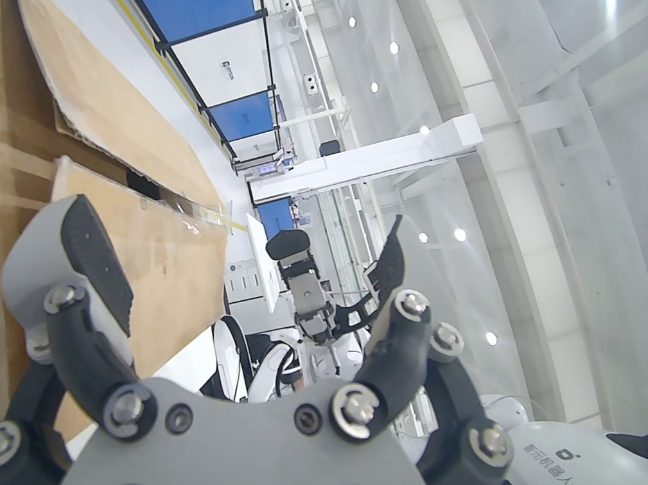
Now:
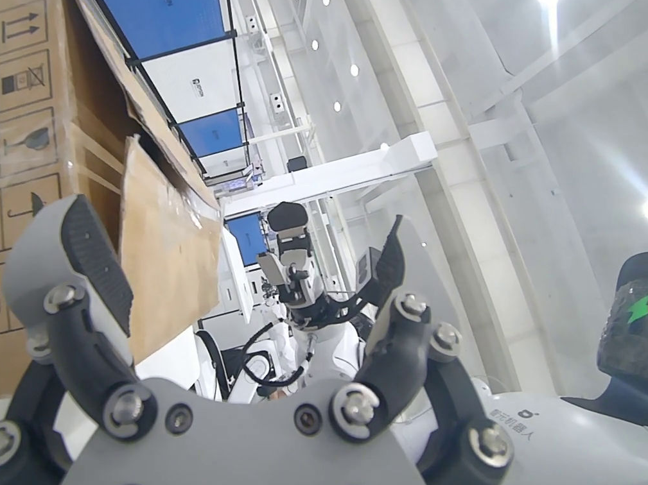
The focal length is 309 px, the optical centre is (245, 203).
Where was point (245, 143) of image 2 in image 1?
[276, 127]
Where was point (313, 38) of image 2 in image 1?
[350, 15]
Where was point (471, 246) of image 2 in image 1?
[516, 238]
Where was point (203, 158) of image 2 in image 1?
[233, 142]
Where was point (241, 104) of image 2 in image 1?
[272, 87]
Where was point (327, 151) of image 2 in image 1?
[362, 134]
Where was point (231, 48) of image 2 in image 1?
[262, 28]
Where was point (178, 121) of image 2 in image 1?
[209, 105]
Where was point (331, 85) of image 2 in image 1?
[368, 64]
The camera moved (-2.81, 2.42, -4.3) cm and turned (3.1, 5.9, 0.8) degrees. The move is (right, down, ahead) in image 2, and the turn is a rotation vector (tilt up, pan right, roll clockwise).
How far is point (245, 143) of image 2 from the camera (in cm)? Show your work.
Same point in image 1: (276, 127)
Lens distortion: small
Corrected for the turn = (276, 127) rotated by (-3.1, -5.9, -0.8) degrees = (243, 145)
Shift in x = 243 - 245 = -2 px, too small to triangulate
Estimated depth ≈ 539.6 cm
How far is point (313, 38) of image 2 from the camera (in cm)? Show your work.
Same point in image 1: (350, 15)
Lens distortion: small
Corrected for the turn = (350, 15) rotated by (-3.1, -5.9, -0.8) degrees = (311, 41)
Shift in y = 41 - 38 = 3 px, too small to triangulate
Estimated depth ≈ 703.2 cm
